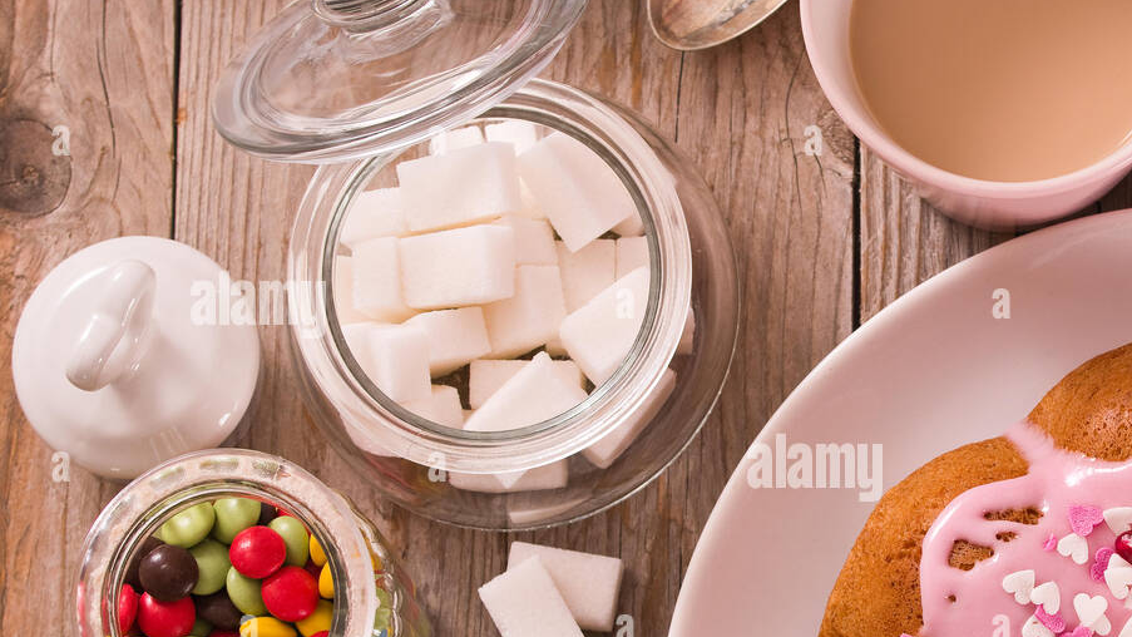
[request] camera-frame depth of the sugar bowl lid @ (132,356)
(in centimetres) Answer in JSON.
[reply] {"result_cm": 45.7}
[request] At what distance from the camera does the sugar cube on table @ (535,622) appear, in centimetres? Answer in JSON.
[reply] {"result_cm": 47.1}
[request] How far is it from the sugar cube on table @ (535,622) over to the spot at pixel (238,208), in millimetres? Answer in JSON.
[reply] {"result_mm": 134}
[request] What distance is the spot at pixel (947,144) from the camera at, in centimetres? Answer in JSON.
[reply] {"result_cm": 43.9}
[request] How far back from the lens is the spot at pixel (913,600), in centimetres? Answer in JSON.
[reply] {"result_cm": 42.4}
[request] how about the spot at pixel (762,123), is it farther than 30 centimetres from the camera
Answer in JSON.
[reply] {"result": true}
